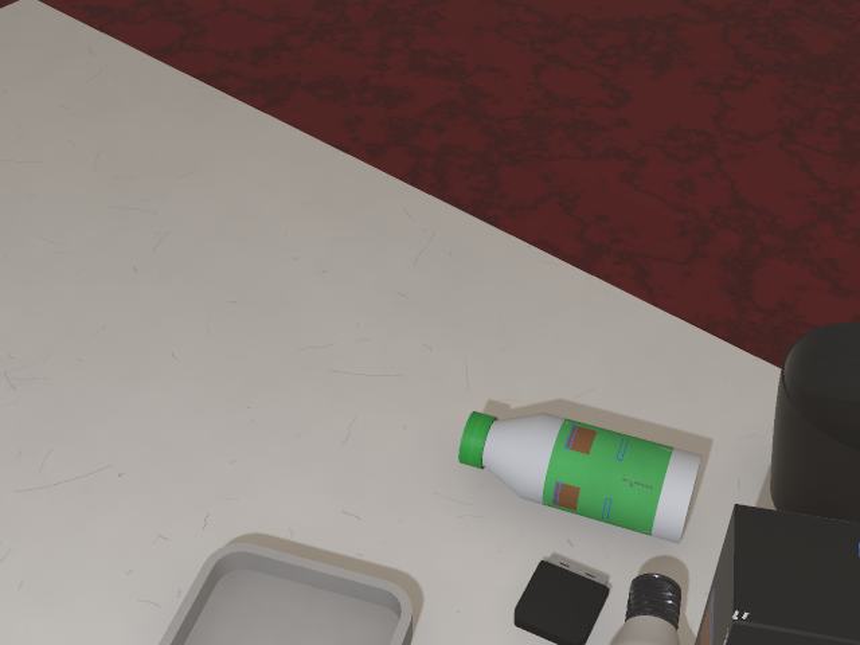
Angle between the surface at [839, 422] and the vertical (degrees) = 9
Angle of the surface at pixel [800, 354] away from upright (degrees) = 5
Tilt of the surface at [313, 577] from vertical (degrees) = 1
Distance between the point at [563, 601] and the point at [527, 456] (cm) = 7.7
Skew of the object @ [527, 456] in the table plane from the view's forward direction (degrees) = 70
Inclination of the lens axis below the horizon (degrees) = 42
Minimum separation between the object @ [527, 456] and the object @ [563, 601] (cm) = 2.6
